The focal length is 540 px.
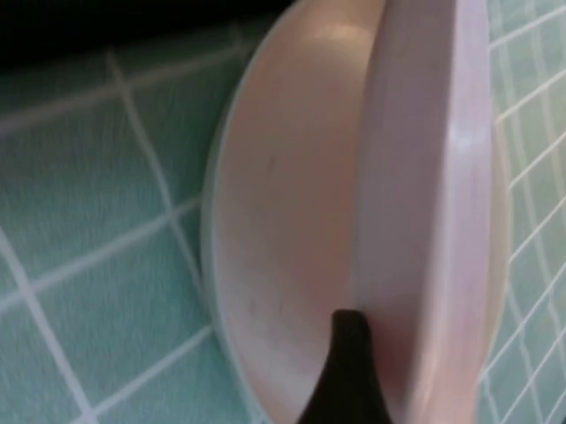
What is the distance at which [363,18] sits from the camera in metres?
0.25

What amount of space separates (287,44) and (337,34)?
0.03 metres

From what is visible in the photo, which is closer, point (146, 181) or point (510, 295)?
point (146, 181)

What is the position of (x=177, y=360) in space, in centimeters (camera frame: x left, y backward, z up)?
(3.7, -18.5, -4.9)

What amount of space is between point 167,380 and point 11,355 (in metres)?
0.05

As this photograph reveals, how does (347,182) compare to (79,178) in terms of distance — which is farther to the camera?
(347,182)

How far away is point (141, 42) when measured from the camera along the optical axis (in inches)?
7.19

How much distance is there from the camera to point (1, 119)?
15.3 centimetres

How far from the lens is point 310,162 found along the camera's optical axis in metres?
0.23

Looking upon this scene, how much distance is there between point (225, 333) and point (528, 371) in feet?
0.86

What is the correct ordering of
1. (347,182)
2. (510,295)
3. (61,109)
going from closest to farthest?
(61,109) → (347,182) → (510,295)

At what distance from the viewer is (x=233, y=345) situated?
7.71 inches

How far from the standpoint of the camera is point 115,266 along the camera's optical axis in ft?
0.56

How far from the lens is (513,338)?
355 mm

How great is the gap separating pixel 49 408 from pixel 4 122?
0.08 m

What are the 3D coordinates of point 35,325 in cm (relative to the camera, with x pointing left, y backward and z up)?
(7.1, -15.4, -3.1)

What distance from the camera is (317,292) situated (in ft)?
0.75

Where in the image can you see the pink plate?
(424, 177)
